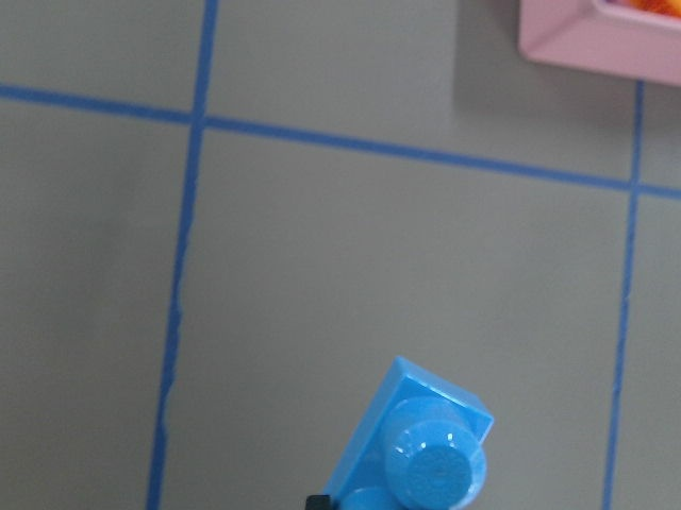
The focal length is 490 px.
So how far is the surface at column 551, row 105 from the surface at column 518, row 248? Answer in a sentence.
The 3D distance between the surface at column 551, row 105 and the surface at column 518, row 248 comes to 14.2 centimetres.
How far away does the surface at column 383, row 166 sit from the point where this was shot? Answer in a sentence.
The surface at column 383, row 166 is at a depth of 43.2 centimetres.
camera to the surface at column 518, row 248 distance pls
Answer in a sentence.
By my estimate, the surface at column 518, row 248 is 46.3 centimetres from the camera.
Which of these two is further from the camera: the surface at column 551, row 105, the surface at column 69, row 220? Answer in a sentence.
Comparing how far the surface at column 551, row 105 and the surface at column 69, row 220 are from the camera, the farther is the surface at column 551, row 105.
